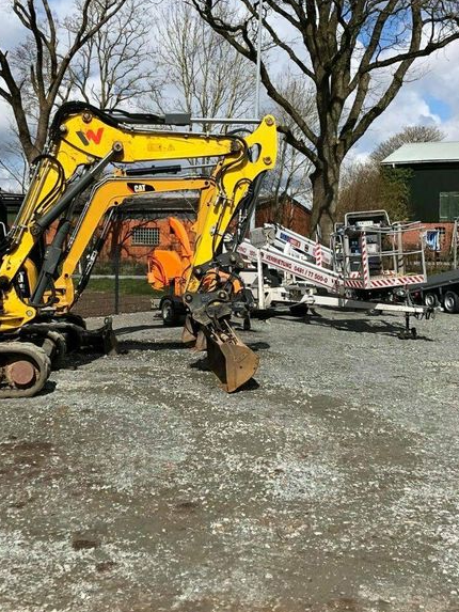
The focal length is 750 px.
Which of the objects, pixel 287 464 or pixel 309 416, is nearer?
pixel 287 464

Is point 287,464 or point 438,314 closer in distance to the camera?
point 287,464

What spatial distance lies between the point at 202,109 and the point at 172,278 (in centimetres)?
1686

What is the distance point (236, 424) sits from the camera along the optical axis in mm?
7820

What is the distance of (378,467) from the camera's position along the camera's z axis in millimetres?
6589

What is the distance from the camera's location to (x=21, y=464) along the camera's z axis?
6.31 meters

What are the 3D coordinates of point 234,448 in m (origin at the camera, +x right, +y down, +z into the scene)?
(0.04, 1.30, 6.96)

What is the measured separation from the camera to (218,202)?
35.4 ft

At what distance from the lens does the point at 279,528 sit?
5199 mm

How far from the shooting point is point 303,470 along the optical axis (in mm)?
6404

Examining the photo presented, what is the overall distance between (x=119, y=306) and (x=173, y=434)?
41.0 feet

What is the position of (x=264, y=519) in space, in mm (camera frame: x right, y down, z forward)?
(236, 1487, 5332)

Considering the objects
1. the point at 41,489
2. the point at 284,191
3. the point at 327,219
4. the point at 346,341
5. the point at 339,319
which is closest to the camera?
the point at 41,489

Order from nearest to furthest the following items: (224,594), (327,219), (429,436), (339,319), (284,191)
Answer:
(224,594), (429,436), (339,319), (327,219), (284,191)

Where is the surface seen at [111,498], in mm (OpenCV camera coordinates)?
(-885, 1434, 5617)

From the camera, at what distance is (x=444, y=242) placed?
41732 mm

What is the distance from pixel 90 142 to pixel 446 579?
726 centimetres

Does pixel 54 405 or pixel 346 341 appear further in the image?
pixel 346 341

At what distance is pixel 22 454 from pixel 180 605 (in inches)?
115

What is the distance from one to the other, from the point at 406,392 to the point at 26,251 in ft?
17.3

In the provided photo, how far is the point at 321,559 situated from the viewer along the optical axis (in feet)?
15.6

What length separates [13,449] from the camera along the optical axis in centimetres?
671

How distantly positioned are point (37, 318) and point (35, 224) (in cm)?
127
